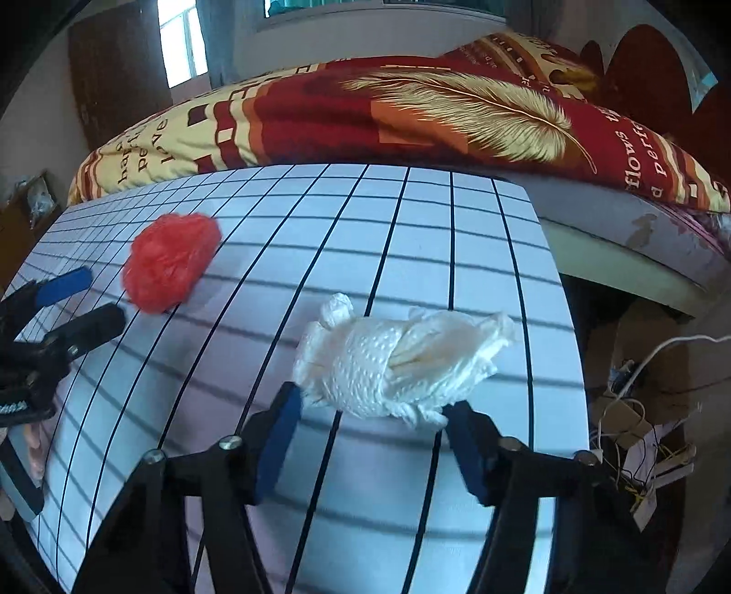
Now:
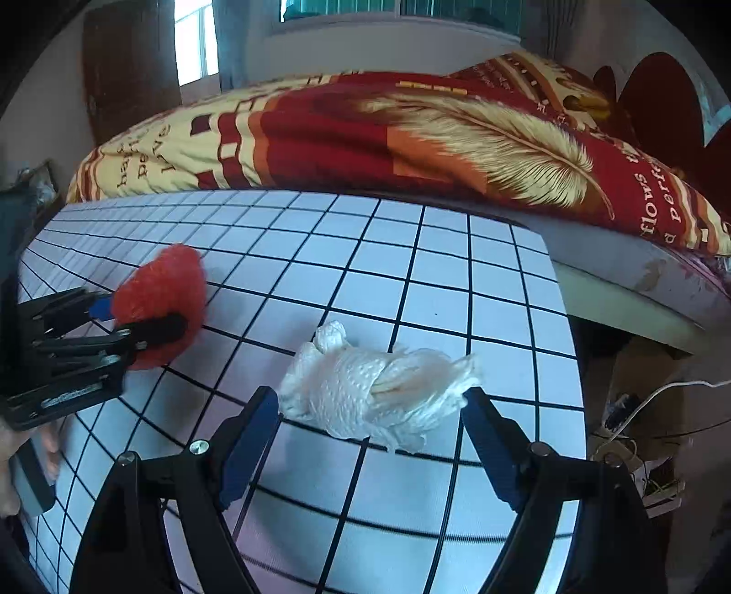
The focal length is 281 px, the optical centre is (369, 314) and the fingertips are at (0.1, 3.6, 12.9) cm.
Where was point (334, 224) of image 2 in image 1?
[325, 186]
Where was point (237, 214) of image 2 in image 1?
[235, 188]
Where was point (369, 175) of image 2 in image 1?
[357, 144]
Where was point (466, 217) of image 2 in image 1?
[449, 175]
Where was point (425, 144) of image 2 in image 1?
[406, 112]
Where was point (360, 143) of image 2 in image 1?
[347, 117]
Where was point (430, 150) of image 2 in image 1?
[411, 117]
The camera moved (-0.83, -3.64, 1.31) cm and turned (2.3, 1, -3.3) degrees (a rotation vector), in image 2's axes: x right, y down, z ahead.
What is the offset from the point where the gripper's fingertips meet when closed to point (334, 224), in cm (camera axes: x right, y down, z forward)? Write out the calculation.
In image 1: (325, 186)
Lens distortion: too large to triangulate
Estimated depth ≈ 24.5 cm
Right of the camera ≈ -3.1 cm
Down from the camera ≈ -8.3 cm
Offset = (right, down, depth) − fingertips = (-3.1, -8.3, 24.5) − (0.1, 3.6, 12.9) = (-3.2, -11.9, 11.6) cm
Is that point where the fingertips would close? no
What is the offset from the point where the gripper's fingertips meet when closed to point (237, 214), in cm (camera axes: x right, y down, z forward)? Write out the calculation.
In image 1: (235, 188)
Lens distortion: too large to triangulate
Estimated depth ≈ 26.5 cm
Right of the camera ≈ -14.2 cm
Down from the camera ≈ -10.8 cm
Offset = (right, down, depth) − fingertips = (-14.2, -10.8, 26.5) − (0.1, 3.6, 12.9) = (-14.3, -14.4, 13.6) cm
Is that point where the fingertips would close? no
